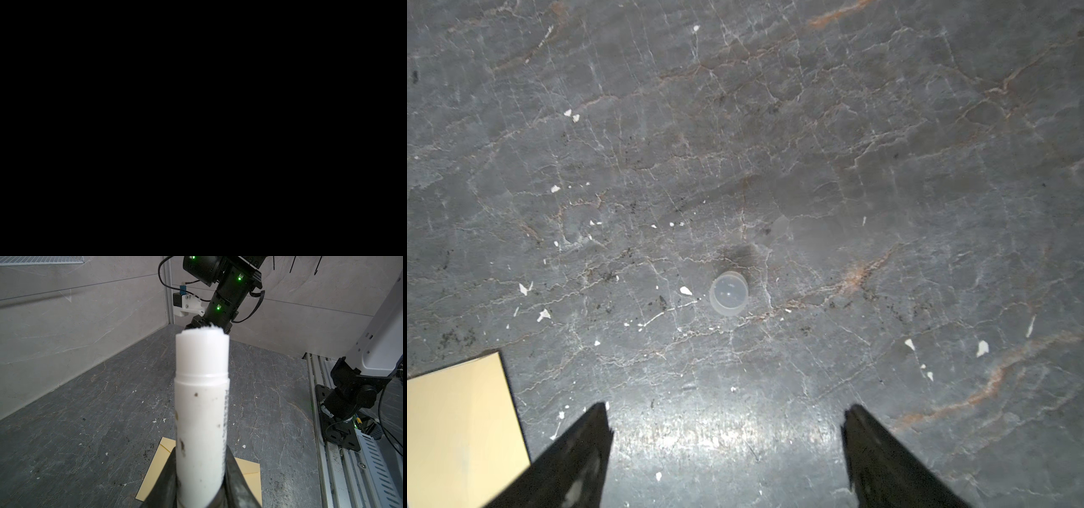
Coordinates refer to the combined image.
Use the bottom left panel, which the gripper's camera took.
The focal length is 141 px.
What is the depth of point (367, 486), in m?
0.275
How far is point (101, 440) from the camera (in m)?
0.321
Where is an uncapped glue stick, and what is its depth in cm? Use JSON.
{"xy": [201, 408], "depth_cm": 5.5}
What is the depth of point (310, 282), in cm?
50.5
